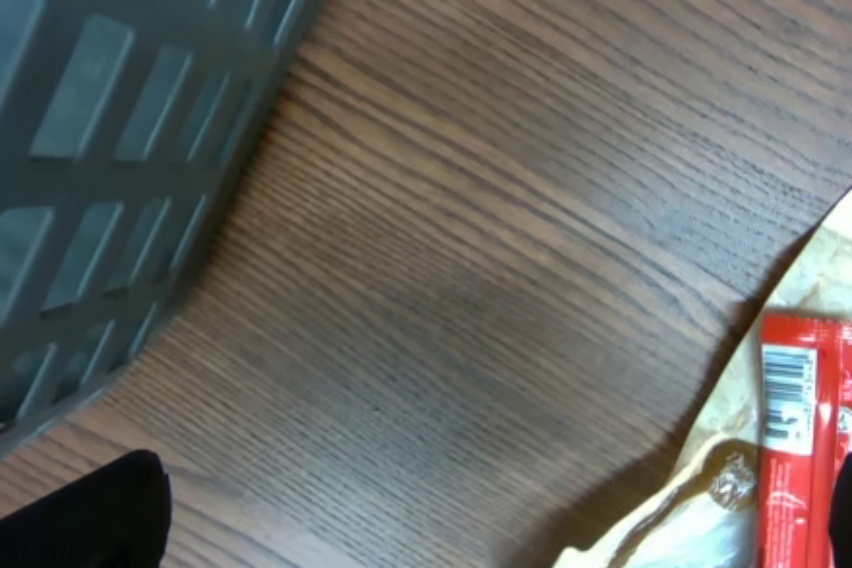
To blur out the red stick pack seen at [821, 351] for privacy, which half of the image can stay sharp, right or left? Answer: left
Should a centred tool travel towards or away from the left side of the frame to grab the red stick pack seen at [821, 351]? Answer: away from
